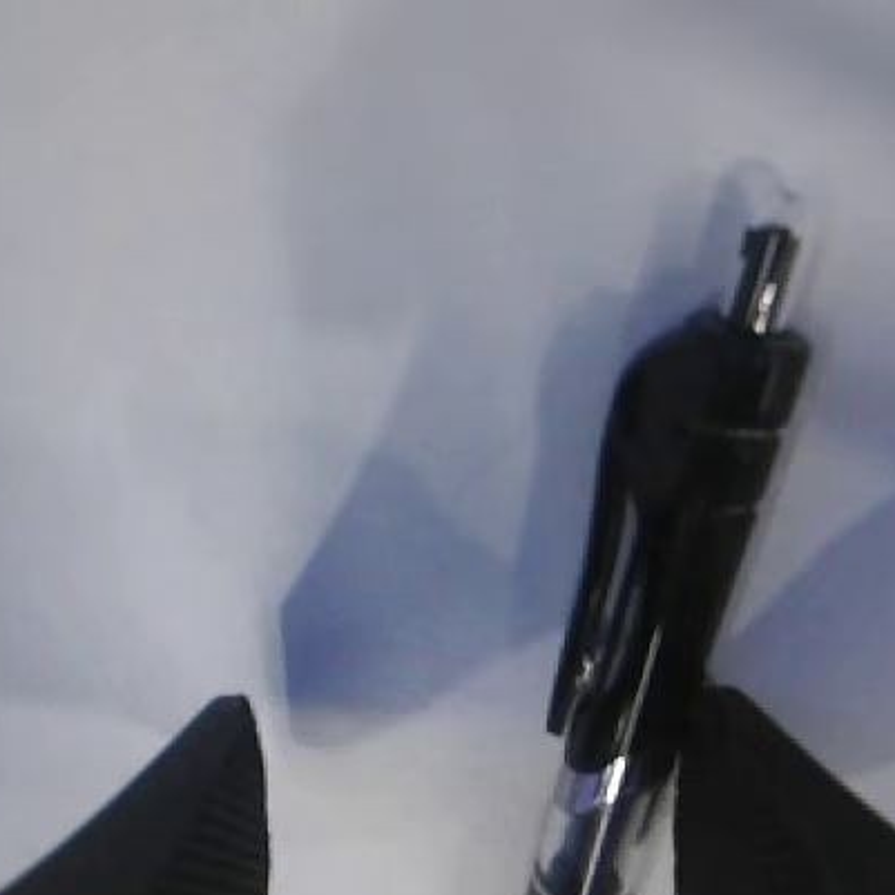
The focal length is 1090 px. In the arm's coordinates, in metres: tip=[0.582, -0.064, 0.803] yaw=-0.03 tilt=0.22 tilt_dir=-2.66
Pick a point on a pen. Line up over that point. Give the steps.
Pen: at (670, 601)
Going straight down, the gripper lands at: (469, 692)
Offset right in the picture ≈ 0.020 m
Offset up in the picture ≈ 0.020 m
Picture right, in the arm's axes = (cos(yaw), sin(yaw)) = (cos(-0.03), sin(-0.03)) = (1.000, -0.030)
Picture up, in the arm's axes = (-sin(yaw), cos(yaw)) = (0.030, 1.000)
Move = offset right × picture right + offset up × picture up = 0.020 × (1.000, -0.030) + 0.020 × (0.030, 1.000) = (0.021, 0.019) m
Target = tip + move = (0.582, -0.064) + (0.021, 0.019) = (0.603, -0.045) m
Length of the move = √(0.021² + 0.019²) = 0.028 m
Lined up before moving (within 0.02 m)? 0.028 ≥ 0.02, so no
